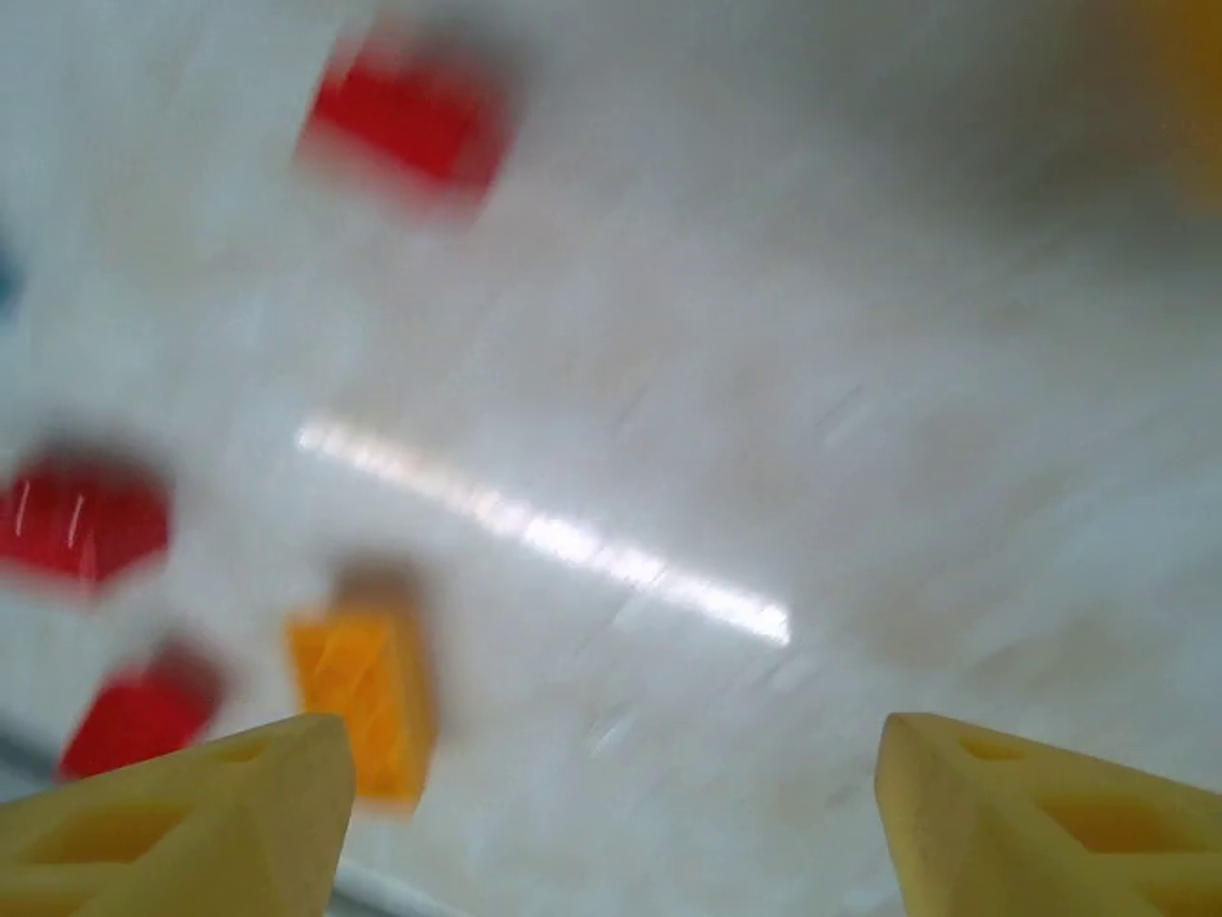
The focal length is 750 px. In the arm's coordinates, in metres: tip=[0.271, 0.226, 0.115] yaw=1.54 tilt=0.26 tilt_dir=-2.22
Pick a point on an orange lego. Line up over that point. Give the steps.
Orange lego: at (358, 660)
Spot straight below the gripper: (700, 480)
Offset right in the picture ≈ -0.090 m
Offset up in the picture ≈ -0.051 m
Picture right, in the arm's axes = (cos(yaw), sin(yaw)) = (cos(1.54), sin(1.54)) = (0.031, 1.000)
Picture up, in the arm's axes = (-sin(yaw), cos(yaw)) = (-1.000, 0.031)
Move = offset right · picture right + offset up · picture up = -0.090 · (0.031, 1.000) + (-0.051) · (-1.000, 0.031) = (0.048, -0.092) m
Goal = tip + move = (0.271, 0.226) + (0.048, -0.092) = (0.319, 0.134) m
Length of the move = √(0.048² + (-0.092)²) = 0.104 m
Lined up already (within 0.02 m)? 0.104 ≥ 0.02, so no
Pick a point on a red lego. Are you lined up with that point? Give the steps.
Red lego: at (83, 516)
Spot straight below the gripper: (700, 480)
Offset right in the picture ≈ -0.170 m
Offset up in the picture ≈ -0.013 m
Picture right, in the arm's axes = (cos(yaw), sin(yaw)) = (cos(1.54), sin(1.54)) = (0.031, 1.000)
Picture up, in the arm's axes = (-sin(yaw), cos(yaw)) = (-1.000, 0.031)
Move = offset right · picture right + offset up · picture up = -0.170 · (0.031, 1.000) + (-0.013) · (-1.000, 0.031) = (0.008, -0.170) m
Goal = tip + move = (0.271, 0.226) + (0.008, -0.170) = (0.279, 0.056) m
Length of the move = √(0.008² + (-0.170)²) = 0.170 m
Lined up (within 0.02 m)? 0.170 ≥ 0.02, so no
